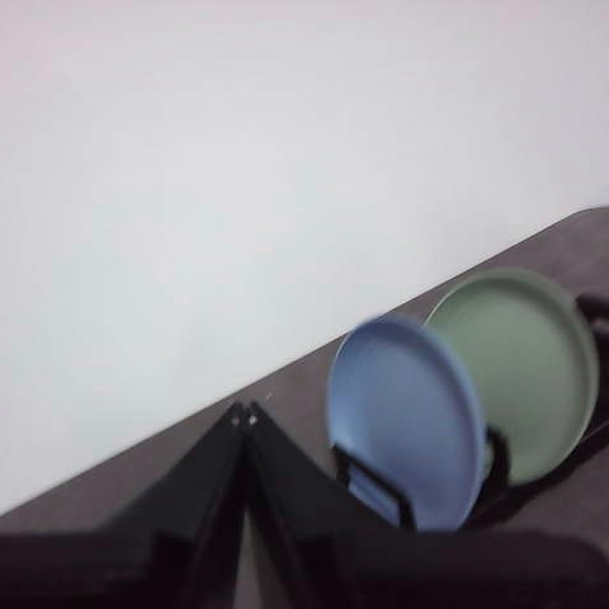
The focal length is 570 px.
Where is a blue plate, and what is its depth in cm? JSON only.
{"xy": [405, 412], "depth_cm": 50.2}
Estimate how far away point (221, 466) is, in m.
0.099
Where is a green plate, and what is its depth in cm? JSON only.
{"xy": [520, 335], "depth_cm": 51.9}
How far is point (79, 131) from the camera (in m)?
0.663
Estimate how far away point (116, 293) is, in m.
0.735
